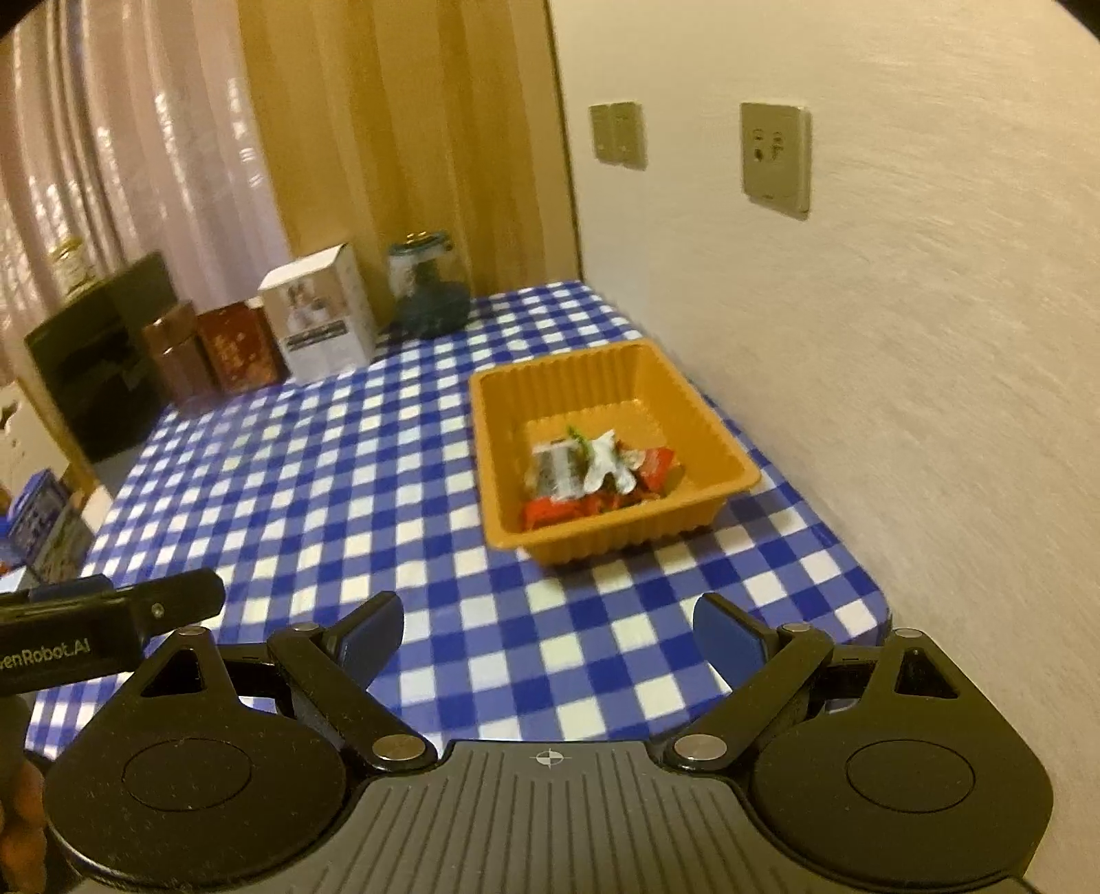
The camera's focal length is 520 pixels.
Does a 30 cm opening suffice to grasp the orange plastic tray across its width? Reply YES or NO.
YES
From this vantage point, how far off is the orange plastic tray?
43.0 cm
